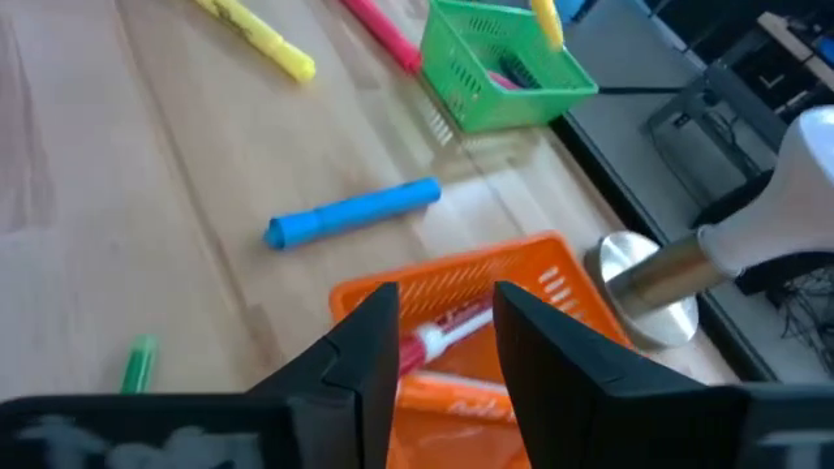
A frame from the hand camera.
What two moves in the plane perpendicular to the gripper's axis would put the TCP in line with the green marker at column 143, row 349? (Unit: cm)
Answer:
Move the gripper 12.4 centimetres to the left and 5.3 centimetres down.
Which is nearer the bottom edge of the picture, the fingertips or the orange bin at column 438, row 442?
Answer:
The orange bin at column 438, row 442 is nearer the bottom of the picture than the fingertips.
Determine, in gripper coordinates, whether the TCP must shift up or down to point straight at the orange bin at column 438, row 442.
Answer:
In gripper coordinates, the vertical direction toward the orange bin at column 438, row 442 is down.
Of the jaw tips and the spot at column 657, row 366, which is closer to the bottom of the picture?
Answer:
The spot at column 657, row 366 is closer to the bottom edge than the jaw tips.
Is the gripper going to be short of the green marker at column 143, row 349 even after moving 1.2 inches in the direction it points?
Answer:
Yes.
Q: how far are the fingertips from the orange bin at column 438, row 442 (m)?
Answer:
Approximately 0.134 metres.
